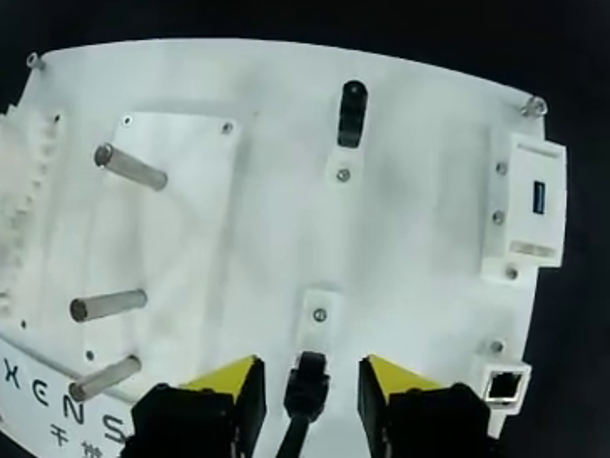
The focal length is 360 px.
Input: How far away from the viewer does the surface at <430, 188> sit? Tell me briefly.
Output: Measured from the camera, the surface at <430, 188> is 13.5 centimeters away.
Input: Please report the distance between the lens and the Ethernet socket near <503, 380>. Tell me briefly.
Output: In this image, the depth of the Ethernet socket near <503, 380> is roughly 11.3 centimeters.
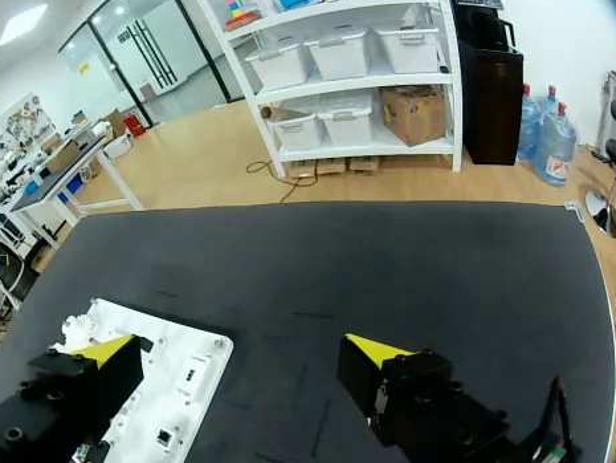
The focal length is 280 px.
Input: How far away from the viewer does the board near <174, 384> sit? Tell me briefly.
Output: Measured from the camera, the board near <174, 384> is 25.7 centimeters away.
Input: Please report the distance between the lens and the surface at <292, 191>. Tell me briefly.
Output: In this image, the depth of the surface at <292, 191> is roughly 161.7 centimeters.
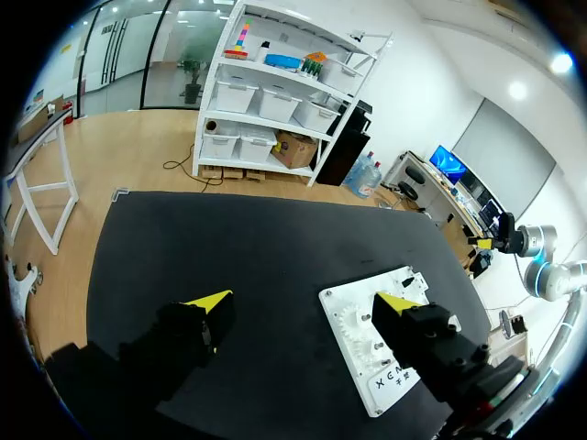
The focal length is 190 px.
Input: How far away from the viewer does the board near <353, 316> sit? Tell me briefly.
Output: Measured from the camera, the board near <353, 316> is 26.4 centimeters away.
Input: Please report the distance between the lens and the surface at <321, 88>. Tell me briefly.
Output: In this image, the depth of the surface at <321, 88> is roughly 116.4 centimeters.
